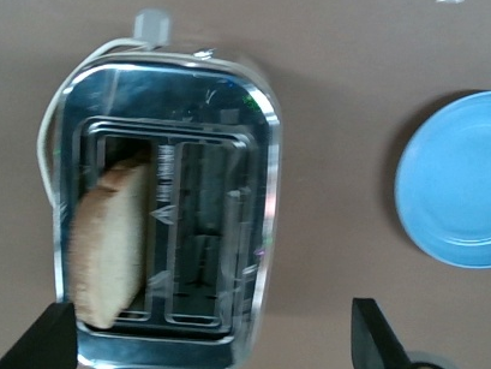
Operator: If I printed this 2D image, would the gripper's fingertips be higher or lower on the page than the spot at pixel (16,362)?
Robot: higher
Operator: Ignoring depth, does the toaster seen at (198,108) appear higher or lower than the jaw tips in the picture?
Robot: higher
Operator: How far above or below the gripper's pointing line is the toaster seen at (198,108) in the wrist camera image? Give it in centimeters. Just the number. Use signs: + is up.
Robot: 6.7
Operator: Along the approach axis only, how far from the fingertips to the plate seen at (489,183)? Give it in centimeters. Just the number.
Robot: 34.1
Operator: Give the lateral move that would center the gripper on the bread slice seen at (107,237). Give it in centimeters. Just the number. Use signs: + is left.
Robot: 7.8
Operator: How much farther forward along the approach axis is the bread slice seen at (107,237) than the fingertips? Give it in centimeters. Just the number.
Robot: 12.9
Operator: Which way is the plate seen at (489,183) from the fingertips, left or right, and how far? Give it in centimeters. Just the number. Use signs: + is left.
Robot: -27.5
